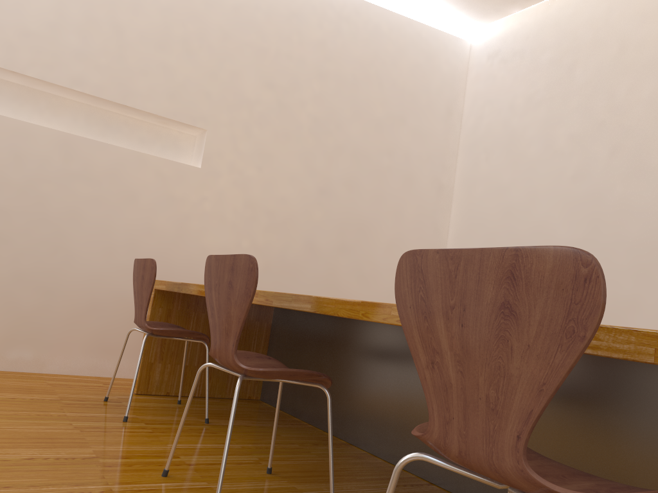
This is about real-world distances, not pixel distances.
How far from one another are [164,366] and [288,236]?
4.50 feet

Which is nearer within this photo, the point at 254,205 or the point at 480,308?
the point at 480,308

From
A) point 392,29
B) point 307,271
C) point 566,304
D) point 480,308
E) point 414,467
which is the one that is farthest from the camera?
point 392,29

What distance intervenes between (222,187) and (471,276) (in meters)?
3.16

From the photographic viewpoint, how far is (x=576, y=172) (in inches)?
155

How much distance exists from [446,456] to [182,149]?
3.39 meters

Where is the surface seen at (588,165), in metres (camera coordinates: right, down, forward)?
(1.76, -0.55, 3.86)

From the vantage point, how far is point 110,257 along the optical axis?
343 cm

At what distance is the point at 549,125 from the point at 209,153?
97.0 inches

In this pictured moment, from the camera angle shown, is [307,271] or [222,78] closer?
[222,78]

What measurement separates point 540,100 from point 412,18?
4.16 ft

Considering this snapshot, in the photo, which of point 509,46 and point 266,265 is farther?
point 509,46

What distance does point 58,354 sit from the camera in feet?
10.7

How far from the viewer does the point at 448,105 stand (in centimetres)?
492

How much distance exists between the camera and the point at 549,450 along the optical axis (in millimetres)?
1725

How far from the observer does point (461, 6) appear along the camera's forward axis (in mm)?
4726

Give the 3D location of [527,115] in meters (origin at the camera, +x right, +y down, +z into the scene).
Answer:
(1.53, -1.01, 4.39)

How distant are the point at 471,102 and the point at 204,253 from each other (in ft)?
8.91

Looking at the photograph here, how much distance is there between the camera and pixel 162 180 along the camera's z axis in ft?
11.8

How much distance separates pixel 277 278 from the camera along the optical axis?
4.02 m

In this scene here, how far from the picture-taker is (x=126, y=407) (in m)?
2.39

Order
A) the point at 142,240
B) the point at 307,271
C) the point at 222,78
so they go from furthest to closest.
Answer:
the point at 307,271, the point at 222,78, the point at 142,240

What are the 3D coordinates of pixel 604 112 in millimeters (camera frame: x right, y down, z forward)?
(1852, -901, 3834)
